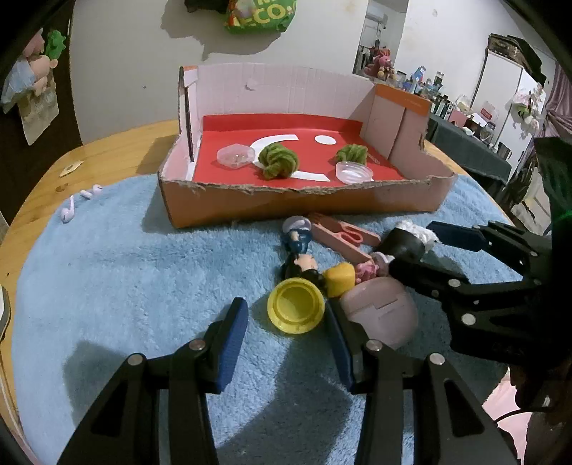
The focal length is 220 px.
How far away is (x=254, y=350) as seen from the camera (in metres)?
0.110

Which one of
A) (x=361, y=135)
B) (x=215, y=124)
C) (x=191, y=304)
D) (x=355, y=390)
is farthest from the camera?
(x=361, y=135)

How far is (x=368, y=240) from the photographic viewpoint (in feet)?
0.543

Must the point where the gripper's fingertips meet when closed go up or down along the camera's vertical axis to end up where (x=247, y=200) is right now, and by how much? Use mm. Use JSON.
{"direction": "up", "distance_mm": 65}

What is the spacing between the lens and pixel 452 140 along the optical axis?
714mm

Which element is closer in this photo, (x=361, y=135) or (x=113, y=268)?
(x=113, y=268)

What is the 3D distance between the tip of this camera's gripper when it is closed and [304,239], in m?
0.044

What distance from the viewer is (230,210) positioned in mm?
146

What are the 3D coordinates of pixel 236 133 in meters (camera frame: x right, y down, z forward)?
(-0.071, -0.162, 0.279)

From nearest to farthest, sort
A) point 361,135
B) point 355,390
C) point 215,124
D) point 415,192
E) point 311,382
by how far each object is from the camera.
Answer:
point 355,390 < point 311,382 < point 415,192 < point 215,124 < point 361,135

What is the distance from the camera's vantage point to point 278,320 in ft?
0.367

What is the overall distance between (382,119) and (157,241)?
342 millimetres

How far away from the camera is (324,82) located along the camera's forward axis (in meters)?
0.258

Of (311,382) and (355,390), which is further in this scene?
(311,382)

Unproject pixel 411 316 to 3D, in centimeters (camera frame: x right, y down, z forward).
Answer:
(7.3, 4.0, 10.9)

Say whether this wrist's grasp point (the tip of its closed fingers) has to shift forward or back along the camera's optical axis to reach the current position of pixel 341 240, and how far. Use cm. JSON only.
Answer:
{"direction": "forward", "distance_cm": 2.3}

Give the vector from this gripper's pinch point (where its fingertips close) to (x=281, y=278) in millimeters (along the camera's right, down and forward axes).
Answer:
(-3, -15, 9)

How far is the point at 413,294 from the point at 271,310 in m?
0.106

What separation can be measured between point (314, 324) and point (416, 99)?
11.39 inches

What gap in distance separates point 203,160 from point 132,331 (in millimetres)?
192

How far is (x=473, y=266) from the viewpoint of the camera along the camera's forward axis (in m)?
0.171

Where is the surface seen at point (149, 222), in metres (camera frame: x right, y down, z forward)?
(-0.115, -0.021, 0.159)

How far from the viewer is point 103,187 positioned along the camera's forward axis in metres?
0.180

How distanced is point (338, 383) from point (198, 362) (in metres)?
0.075

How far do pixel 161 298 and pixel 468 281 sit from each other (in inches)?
7.12

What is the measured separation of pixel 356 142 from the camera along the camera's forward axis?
30.9cm

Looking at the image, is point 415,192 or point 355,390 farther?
point 415,192
